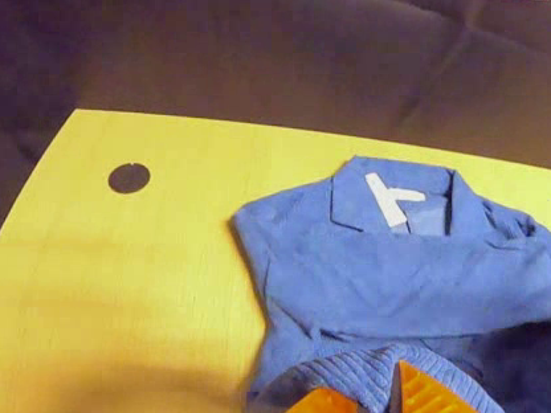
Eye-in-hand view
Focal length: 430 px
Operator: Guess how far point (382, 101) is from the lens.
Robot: 53.9 cm
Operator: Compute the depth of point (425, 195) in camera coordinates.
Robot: 56.2 cm
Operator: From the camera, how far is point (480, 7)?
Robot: 37.2 cm
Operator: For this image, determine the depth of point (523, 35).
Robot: 39.4 cm
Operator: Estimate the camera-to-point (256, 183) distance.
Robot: 55.3 cm
